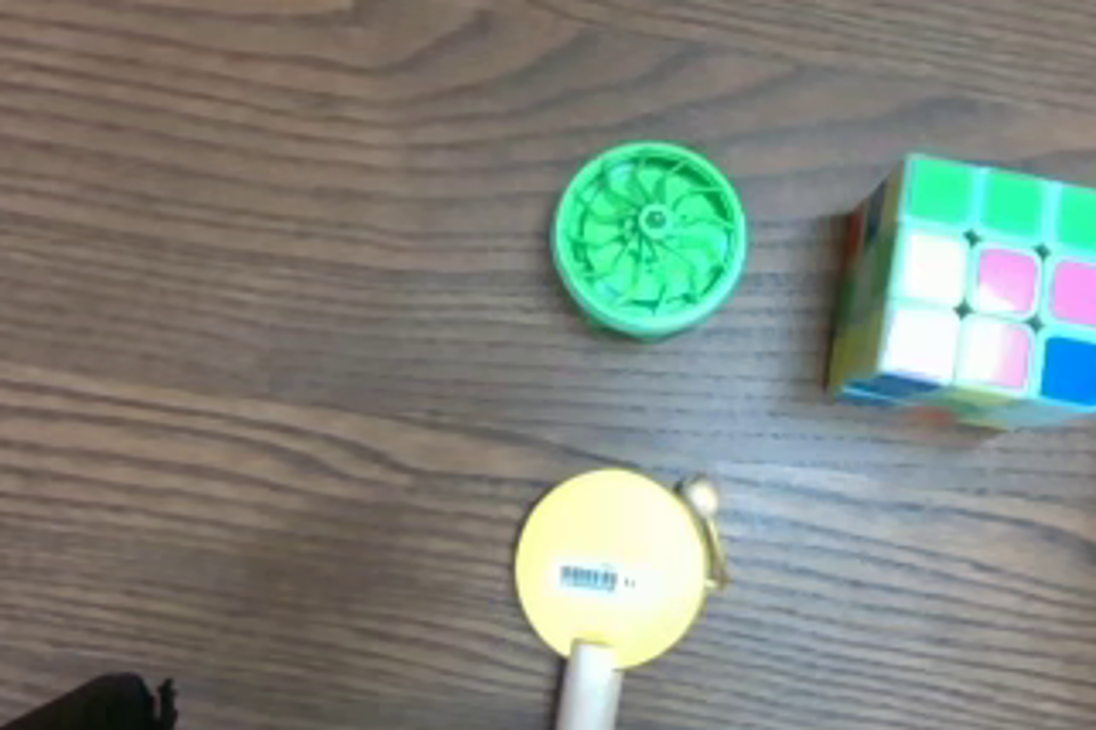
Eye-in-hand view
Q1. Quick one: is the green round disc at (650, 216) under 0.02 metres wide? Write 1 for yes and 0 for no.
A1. 0

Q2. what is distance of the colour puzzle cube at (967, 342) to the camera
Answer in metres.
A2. The colour puzzle cube at (967, 342) is at a depth of 0.265 metres.

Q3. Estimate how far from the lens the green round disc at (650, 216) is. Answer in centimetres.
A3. The distance from the camera to the green round disc at (650, 216) is 29.5 centimetres.

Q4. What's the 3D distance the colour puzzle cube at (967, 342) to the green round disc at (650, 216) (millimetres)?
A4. Measured point to point, the colour puzzle cube at (967, 342) and the green round disc at (650, 216) are 89 millimetres apart.

